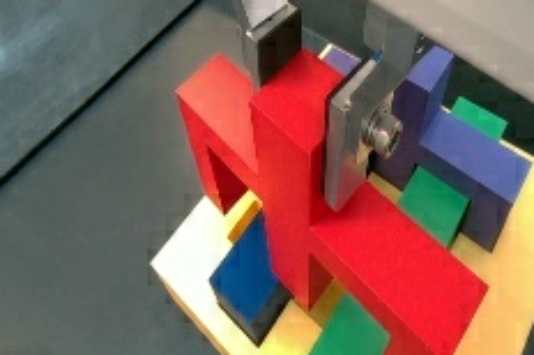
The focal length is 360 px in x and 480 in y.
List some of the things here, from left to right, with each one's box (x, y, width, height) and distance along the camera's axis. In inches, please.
blue block: [209, 212, 81, 134]; 8.7 in
yellow block: [223, 191, 39, 51]; 10.9 in
purple block: [325, 46, 34, 30]; 11.1 in
purple block: [373, 46, 80, 143]; 8.6 in
blue block: [375, 48, 154, 203]; 9.0 in
green block: [398, 168, 72, 79]; 9.2 in
purple block: [419, 111, 113, 140]; 8.7 in
green block: [451, 97, 55, 44]; 10.5 in

